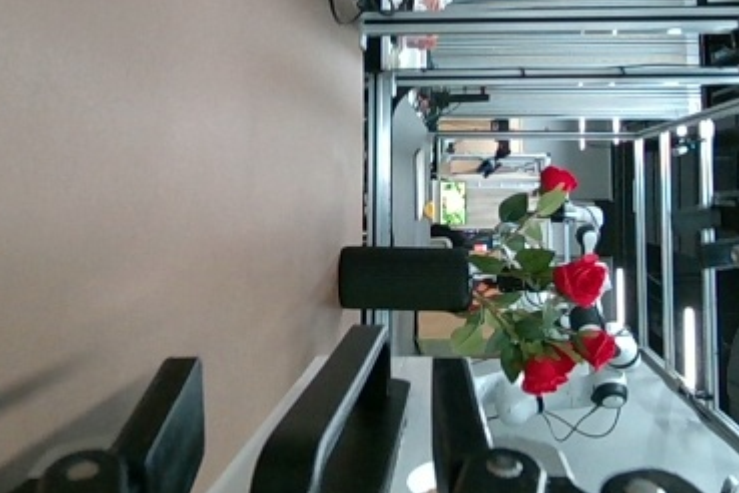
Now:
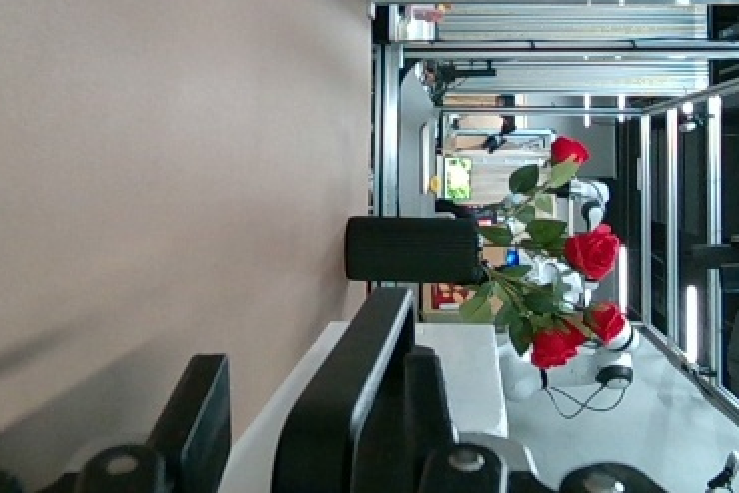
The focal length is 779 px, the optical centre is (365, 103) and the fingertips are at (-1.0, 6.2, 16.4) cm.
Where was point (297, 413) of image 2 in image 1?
[272, 442]
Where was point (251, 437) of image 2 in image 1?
[235, 468]
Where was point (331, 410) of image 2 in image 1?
[307, 445]
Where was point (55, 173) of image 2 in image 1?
[53, 211]
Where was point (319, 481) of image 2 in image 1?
out of view
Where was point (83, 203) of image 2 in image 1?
[80, 240]
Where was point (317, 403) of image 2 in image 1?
[295, 439]
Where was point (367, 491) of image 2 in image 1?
out of view
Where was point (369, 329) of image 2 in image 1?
[345, 363]
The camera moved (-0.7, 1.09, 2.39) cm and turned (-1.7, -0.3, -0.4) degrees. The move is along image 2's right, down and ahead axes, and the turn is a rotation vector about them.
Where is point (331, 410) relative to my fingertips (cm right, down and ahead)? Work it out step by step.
Match in image 1: (307, 445)
Lens distortion: small, but the point shifts too little to triangulate reliably
Depth ~ 16.3 cm
Right of the camera = (x - centre x) * depth / focal length = (331 - 365) * 16.3 / 779 = -0.7 cm
Down from the camera = (y - centre y) * depth / focal length = (410 - 103) * 16.3 / 779 = 6.4 cm
From the fingertips = (right, down, depth) - fingertips = (-0.7, 6.4, 16.3) - (-1.0, 6.2, 16.4) = (0.3, 0.2, -0.1) cm
Would closing now pinch that exact spot? yes
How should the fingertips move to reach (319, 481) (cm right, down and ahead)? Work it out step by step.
Match in image 1: out of view, so can't triangulate
Depth ~ 15.4 cm
Right of the camera = (x - centre x) * depth / focal length = (319 - 365) * 15.4 / 779 = -0.9 cm
Down from the camera = (y - centre y) * depth / focal length = (481 - 103) * 15.4 / 779 = 7.5 cm
From the fingertips = (right, down, depth) - fingertips = (-0.9, 7.5, 15.4) - (-1.0, 6.2, 16.4) = (0.1, 1.3, -1.0) cm
Would closing now pinch that exact spot? maybe
